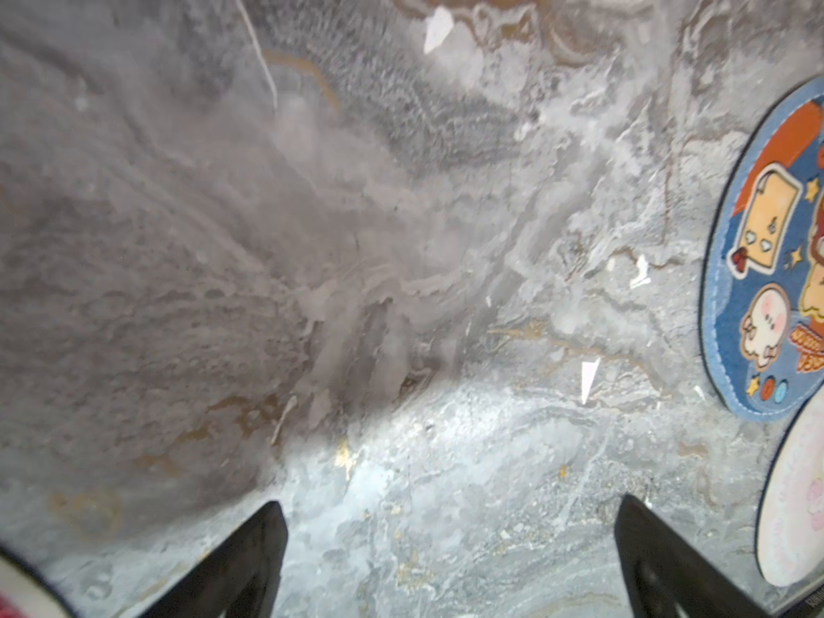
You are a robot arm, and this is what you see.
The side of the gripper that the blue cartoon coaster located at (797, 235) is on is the right.
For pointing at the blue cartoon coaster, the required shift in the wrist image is up.
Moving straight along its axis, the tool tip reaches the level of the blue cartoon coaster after one hundred twenty-five millimetres.
